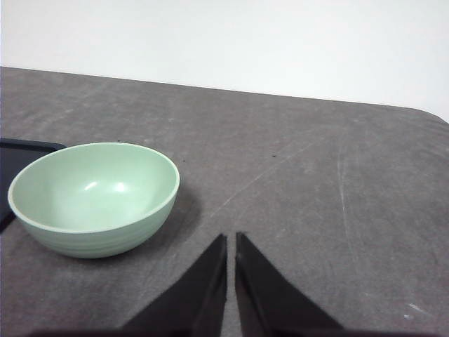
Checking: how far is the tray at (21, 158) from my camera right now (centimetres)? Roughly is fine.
Maybe 39 cm.
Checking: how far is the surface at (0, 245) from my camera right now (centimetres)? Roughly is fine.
Maybe 28 cm.
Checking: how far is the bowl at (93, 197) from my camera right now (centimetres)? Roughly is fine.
Maybe 33 cm.
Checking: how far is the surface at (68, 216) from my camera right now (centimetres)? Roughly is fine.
Maybe 31 cm.
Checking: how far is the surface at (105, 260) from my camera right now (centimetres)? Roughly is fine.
Maybe 27 cm.
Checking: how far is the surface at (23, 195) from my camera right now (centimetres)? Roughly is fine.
Maybe 26 cm.
